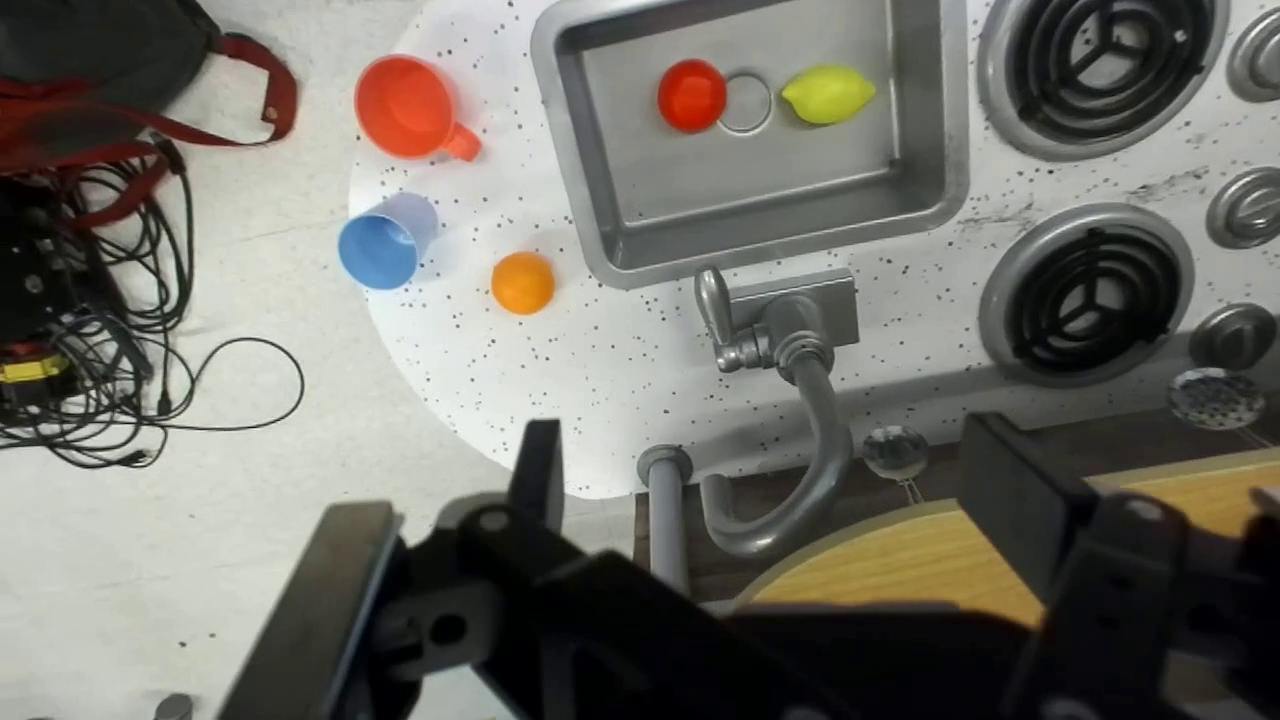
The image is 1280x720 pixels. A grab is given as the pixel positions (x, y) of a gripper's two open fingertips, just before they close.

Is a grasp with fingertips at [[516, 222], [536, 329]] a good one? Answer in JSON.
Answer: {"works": true}

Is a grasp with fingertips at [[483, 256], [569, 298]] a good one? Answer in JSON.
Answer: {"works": true}

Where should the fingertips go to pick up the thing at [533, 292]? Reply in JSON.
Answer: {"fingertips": [[487, 250], [565, 302]]}

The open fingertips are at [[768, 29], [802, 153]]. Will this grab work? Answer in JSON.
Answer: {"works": false, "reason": "slips"}

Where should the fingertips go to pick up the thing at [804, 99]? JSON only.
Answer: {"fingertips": [[803, 136], [844, 48]]}

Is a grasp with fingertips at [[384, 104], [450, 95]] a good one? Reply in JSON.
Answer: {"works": false, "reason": "too_narrow"}

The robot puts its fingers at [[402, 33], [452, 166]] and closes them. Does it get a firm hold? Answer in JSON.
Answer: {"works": true}

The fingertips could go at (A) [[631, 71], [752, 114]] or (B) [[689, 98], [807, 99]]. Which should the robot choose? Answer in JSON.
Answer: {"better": "A", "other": "finger_hits_object"}

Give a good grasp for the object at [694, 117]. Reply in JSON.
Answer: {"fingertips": [[644, 102], [738, 85]]}

